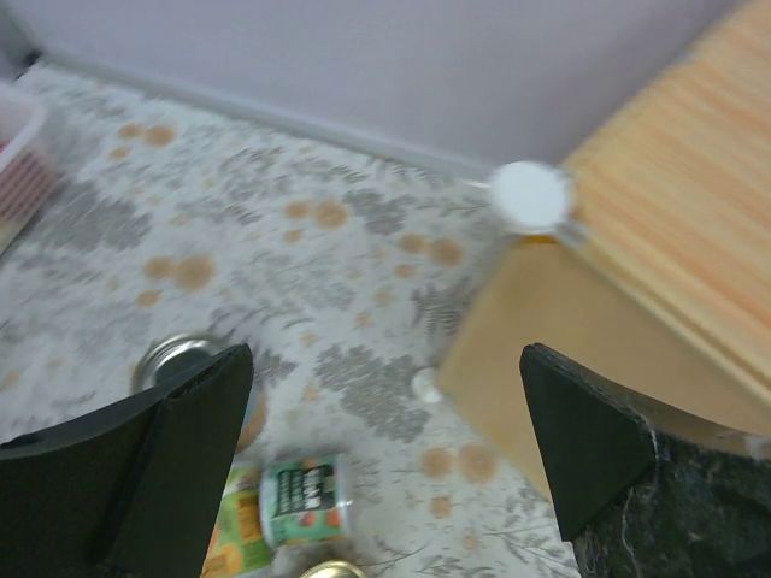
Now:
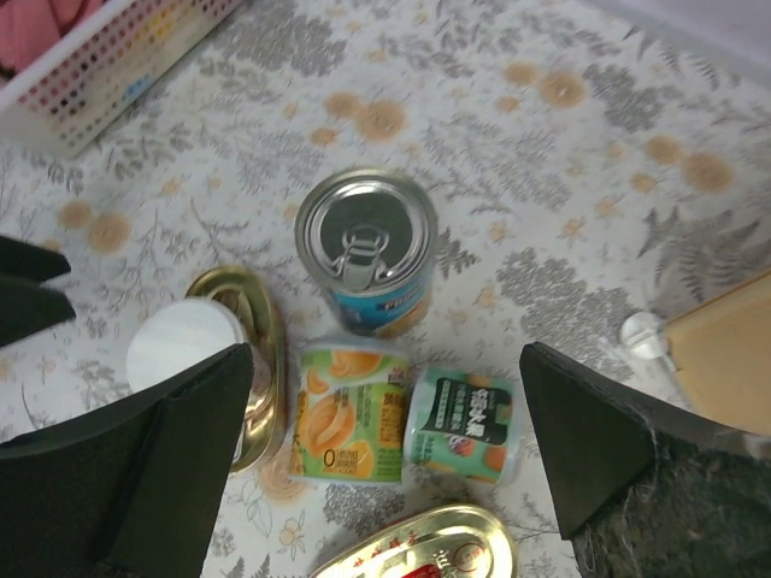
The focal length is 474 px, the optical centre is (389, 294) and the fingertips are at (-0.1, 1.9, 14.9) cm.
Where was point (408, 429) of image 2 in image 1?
[263, 520]
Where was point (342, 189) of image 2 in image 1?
[164, 356]
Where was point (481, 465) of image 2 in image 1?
[325, 527]
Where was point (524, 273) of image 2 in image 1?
[335, 365]
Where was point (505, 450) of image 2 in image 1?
[338, 510]
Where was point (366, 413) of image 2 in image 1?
[226, 521]
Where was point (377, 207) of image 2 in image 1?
[195, 359]
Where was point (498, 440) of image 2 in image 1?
[330, 504]
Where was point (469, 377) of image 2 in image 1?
[302, 463]
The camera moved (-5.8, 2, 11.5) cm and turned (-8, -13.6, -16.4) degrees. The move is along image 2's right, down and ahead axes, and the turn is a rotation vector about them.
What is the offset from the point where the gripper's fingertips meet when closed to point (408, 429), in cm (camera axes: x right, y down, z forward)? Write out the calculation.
Same point in image 1: (263, 520)
Lens distortion: small
Corrected for the turn = (263, 520) rotated by (8, 13.6, 16.4) degrees = (336, 411)
Shift in x = 336 - 408 = -72 px
Pixels from centre = 336 - 389 = -53 px
Depth = (focal length * move right - pixels from centre * move ahead) / shift = (474 * (-5.8) - (-53) * 11.5) / (-72) = (-2749.2 - (-609.5)) / (-72) = -2139.7 / (-72) = 29.7 cm
Right of the camera = (x - centre x) * depth / focal length = (408 - 389) * 29.7 / 474 = 1.2 cm
Down from the camera = (y - centre y) * depth / focal length = (429 - 294) * 29.7 / 474 = 8.5 cm
Offset = (right, down, depth) - fingertips = (1.2, 8.5, 29.7) - (-0.1, 1.9, 14.9) = (1.3, 6.6, 14.8) cm
Is that point where the fingertips would close? no
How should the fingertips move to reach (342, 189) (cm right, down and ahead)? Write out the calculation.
Same point in image 1: (164, 356)
Lens distortion: small
Corrected for the turn = (164, 356) rotated by (8, 13.6, 16.4) degrees = (290, 242)
Shift in y = 242 - 189 = 53 px
Pixels from centre = 242 - 294 = -52 px
Depth = (focal length * move down - pixels from centre * move ahead) / shift = (474 * 2 - (-52) * 11.5) / 53 = (948 - (-598)) / 53 = 1546 / 53 = 29.2 cm
Right of the camera = (x - centre x) * depth / focal length = (342 - 389) * 29.2 / 474 = -2.9 cm
Down from the camera = (y - centre y) * depth / focal length = (189 - 294) * 29.2 / 474 = -6.5 cm
Offset = (right, down, depth) - fingertips = (-2.9, -6.5, 29.2) - (-0.1, 1.9, 14.9) = (-2.8, -8.4, 14.3) cm
Is that point where the fingertips would close? no
